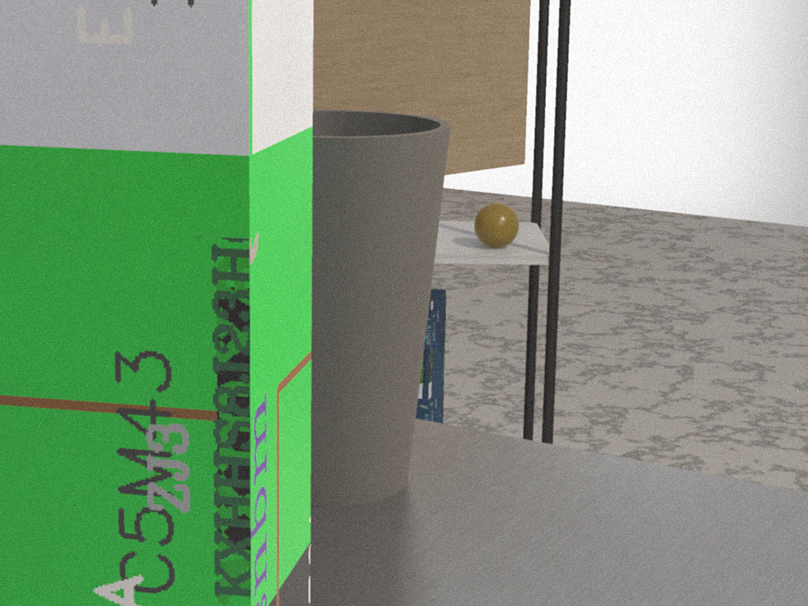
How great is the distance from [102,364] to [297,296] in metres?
0.036

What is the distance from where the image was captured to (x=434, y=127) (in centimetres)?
48.8

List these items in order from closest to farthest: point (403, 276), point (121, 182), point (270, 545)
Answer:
point (121, 182), point (270, 545), point (403, 276)

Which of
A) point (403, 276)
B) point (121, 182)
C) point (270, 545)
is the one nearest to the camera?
point (121, 182)

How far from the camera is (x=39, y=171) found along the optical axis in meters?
0.227

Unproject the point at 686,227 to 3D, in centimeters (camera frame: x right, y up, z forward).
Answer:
(86.0, 23.0, 484.4)

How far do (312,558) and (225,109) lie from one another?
0.786 ft

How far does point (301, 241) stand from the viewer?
0.252 m

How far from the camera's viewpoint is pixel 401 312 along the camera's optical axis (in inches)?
18.44

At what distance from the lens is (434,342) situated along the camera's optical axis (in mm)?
1579

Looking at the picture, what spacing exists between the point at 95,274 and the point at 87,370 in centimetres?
1.5

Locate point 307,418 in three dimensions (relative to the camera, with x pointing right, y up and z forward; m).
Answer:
(-0.016, -0.019, 0.264)

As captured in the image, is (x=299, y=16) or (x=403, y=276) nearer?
(x=299, y=16)

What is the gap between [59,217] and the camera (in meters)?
0.228

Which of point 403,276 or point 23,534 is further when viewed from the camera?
point 403,276

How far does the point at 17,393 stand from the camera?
235 mm

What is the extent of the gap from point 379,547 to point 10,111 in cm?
24.7

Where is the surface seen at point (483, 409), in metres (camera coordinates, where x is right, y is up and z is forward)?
(0.147, -0.198, 2.944)

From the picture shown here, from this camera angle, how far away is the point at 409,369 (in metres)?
0.480

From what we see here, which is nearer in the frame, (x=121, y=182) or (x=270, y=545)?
(x=121, y=182)

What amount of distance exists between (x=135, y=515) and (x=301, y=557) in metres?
0.039

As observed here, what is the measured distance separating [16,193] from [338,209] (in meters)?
0.225

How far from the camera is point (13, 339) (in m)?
0.233
